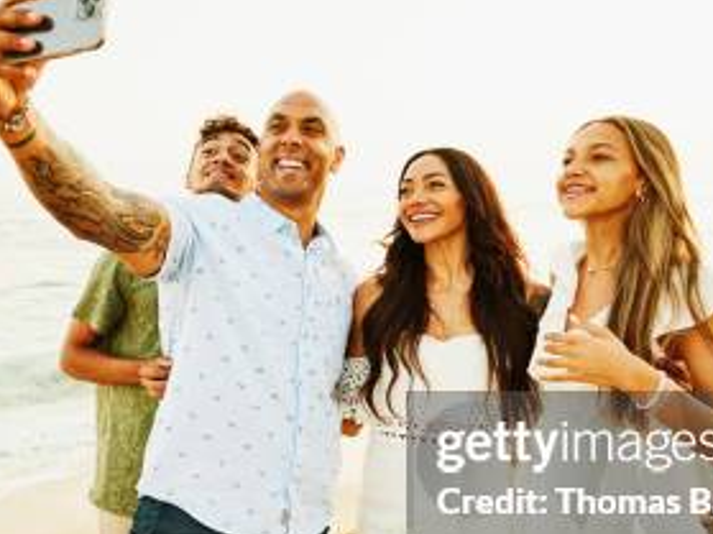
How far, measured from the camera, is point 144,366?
2676 millimetres

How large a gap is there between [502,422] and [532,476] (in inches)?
9.0

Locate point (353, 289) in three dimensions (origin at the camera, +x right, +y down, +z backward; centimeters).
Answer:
(-2, 9, -287)

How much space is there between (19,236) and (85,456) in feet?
67.6

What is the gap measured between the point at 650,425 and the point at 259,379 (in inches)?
49.7

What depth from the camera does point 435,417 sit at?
262 centimetres

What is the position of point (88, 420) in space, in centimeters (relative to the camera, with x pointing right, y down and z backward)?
(-333, 189, -903)

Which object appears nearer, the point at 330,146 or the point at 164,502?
the point at 164,502

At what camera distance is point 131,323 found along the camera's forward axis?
10.1ft

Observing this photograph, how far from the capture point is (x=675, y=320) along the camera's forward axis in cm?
254

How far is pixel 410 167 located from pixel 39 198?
4.92 ft

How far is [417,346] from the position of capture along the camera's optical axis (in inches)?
105

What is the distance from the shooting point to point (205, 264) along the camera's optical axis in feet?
7.81

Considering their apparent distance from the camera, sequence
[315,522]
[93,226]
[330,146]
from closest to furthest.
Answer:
1. [93,226]
2. [315,522]
3. [330,146]

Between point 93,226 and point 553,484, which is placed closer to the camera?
point 93,226

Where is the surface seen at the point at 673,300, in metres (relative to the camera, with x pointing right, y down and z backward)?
(0.99, 0.11, -2.56)

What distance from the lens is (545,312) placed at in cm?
285

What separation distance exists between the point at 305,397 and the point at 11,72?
126cm

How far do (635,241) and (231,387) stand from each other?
4.70 ft

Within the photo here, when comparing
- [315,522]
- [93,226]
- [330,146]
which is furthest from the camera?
[330,146]

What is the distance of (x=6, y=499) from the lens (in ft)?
21.4

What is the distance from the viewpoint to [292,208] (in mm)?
2684
